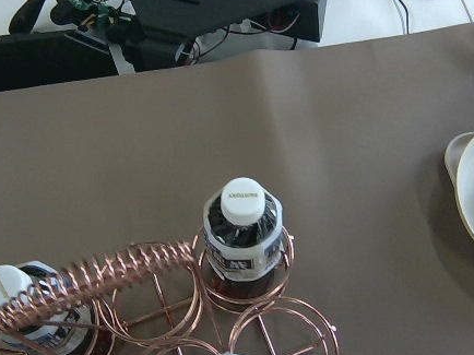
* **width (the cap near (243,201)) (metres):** 0.03
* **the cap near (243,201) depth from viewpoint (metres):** 0.38
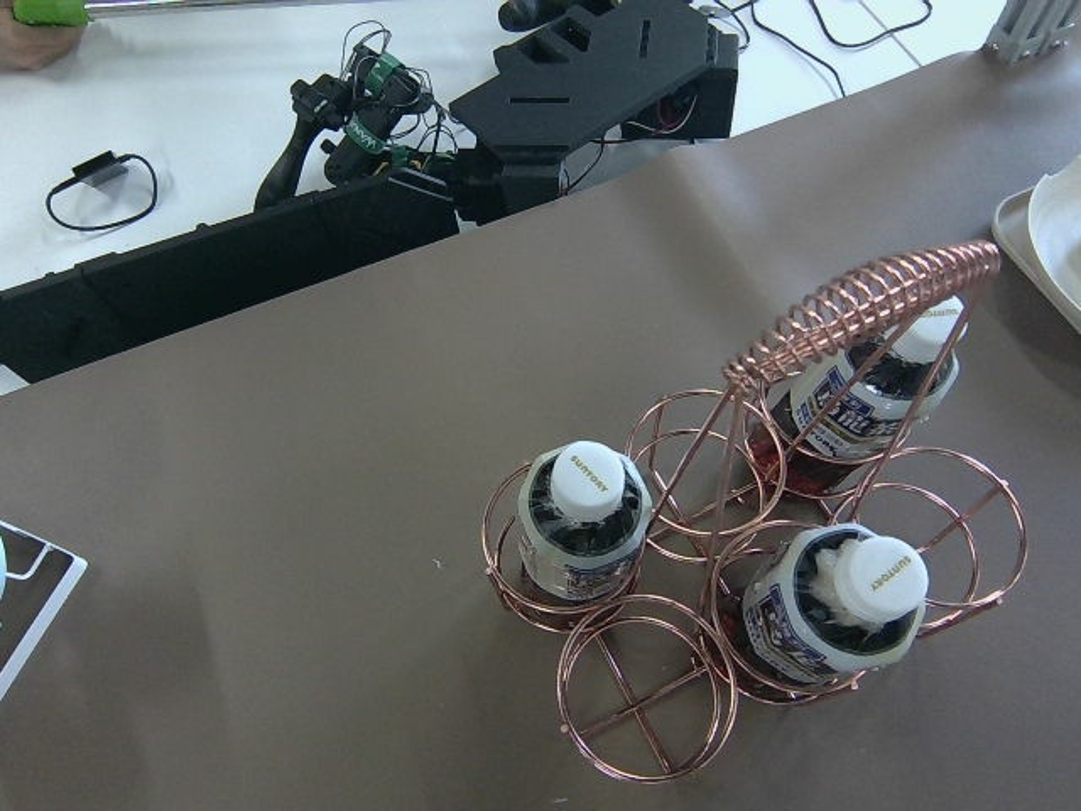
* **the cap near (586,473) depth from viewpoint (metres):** 0.32
